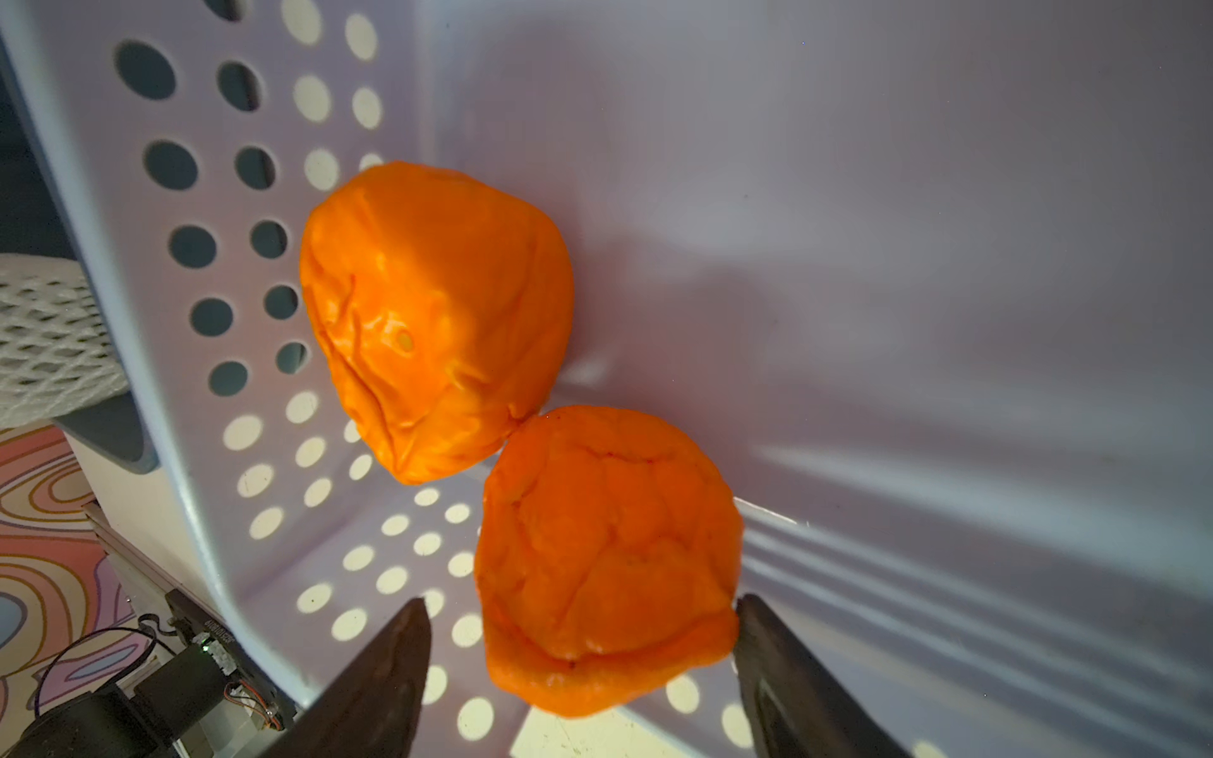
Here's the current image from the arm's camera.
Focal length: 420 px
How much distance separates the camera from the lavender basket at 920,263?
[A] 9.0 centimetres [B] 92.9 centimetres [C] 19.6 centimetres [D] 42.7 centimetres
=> [A]
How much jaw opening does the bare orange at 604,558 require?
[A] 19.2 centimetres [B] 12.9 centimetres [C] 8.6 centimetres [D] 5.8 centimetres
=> [D]
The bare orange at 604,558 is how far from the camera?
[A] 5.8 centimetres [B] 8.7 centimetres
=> [B]
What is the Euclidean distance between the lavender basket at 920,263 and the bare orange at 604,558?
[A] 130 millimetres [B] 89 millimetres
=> [B]
